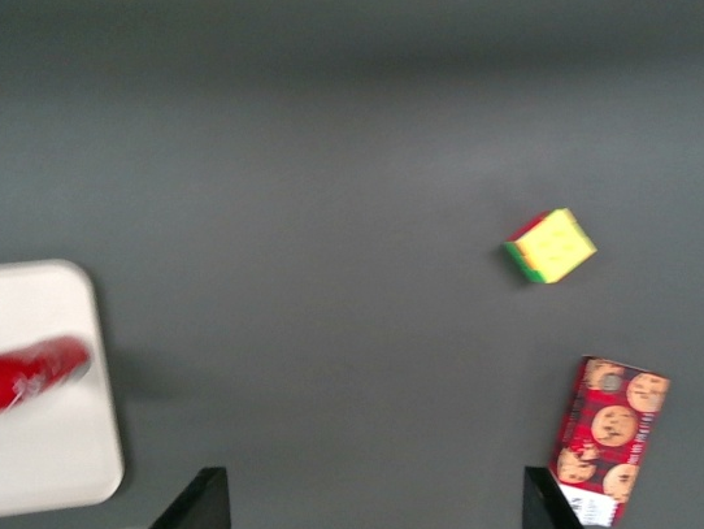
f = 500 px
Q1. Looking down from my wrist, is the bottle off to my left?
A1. yes

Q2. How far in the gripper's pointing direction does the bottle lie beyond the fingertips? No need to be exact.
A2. 11 inches

